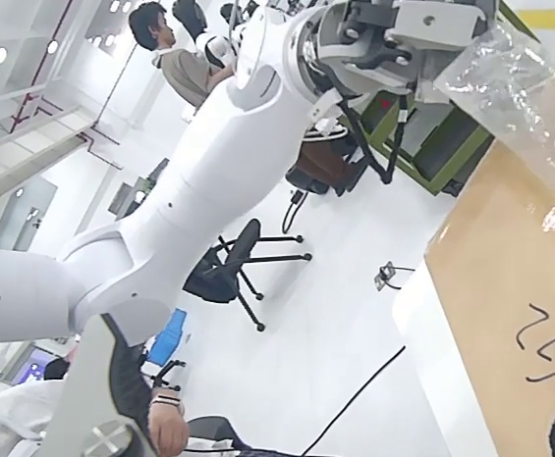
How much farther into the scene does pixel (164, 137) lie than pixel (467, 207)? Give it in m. Approx. 5.55 meters
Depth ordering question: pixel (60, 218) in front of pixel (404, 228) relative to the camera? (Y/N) N
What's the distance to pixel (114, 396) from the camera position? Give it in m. Approx. 0.10 meters
